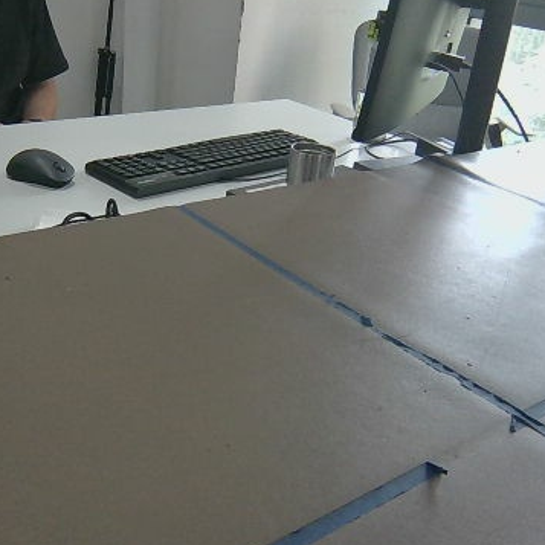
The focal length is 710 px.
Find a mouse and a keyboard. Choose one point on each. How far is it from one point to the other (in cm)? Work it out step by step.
Mouse: pixel (38, 167), depth ≈ 103.2 cm
Keyboard: pixel (208, 161), depth ≈ 112.5 cm
Gap in the image plane ≈ 25.1 cm
Depth gap = 112.5 − 103.2 = 9.3 cm
Distance = √(gap in the image plane² + depth gap²) = √(25.1² + 9.3²) = 26.8 cm
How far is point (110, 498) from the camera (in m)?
0.36
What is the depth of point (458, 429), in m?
0.43
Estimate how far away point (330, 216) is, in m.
0.74
